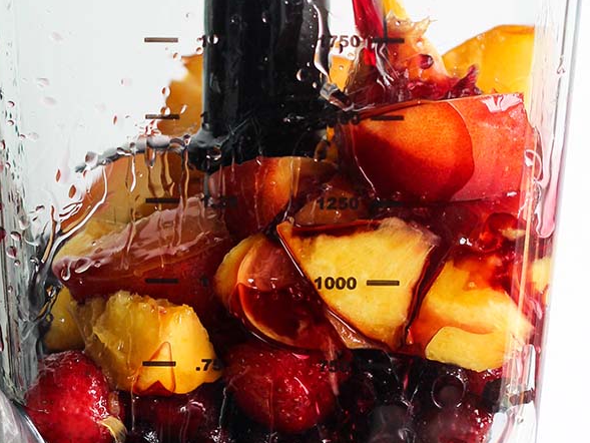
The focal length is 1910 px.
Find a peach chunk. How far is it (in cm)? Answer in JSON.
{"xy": [442, 147], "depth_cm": 42.8}
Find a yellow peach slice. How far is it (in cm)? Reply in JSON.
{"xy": [365, 273], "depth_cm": 43.3}
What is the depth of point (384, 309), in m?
0.433
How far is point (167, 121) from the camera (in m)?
0.442
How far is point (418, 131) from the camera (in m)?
0.428
